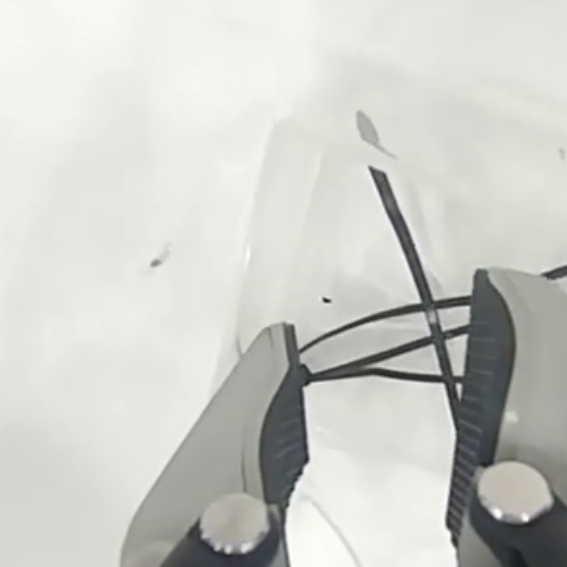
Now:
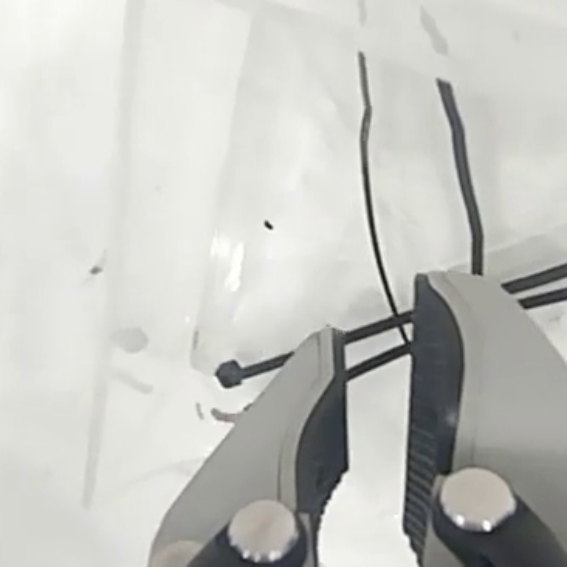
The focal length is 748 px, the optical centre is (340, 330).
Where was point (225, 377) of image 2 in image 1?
hidden
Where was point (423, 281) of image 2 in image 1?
[482, 276]
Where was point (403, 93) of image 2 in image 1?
[450, 107]
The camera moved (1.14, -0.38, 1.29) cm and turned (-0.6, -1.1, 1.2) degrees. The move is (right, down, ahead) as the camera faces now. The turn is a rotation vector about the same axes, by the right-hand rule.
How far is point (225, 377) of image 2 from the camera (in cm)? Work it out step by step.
In image 1: hidden, so can't triangulate
Depth ≈ 16.0 cm
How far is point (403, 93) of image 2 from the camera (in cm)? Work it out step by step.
In image 1: (450, 107)
Lens distortion: small
With the camera's turn undone = (450, 107) rotated by (0.6, 1.1, -1.2) degrees = (460, 95)
Shift in x = 460 - 403 = 57 px
Pixels from centre = 460 - 340 = 120 px
Depth = (focal length * move right - pixels from centre * move ahead) / shift = (748 * 1.14 - 120 * 1.29) / 57 = (852.72 - 154.8) / 57 = 697.92 / 57 = 12.2 cm
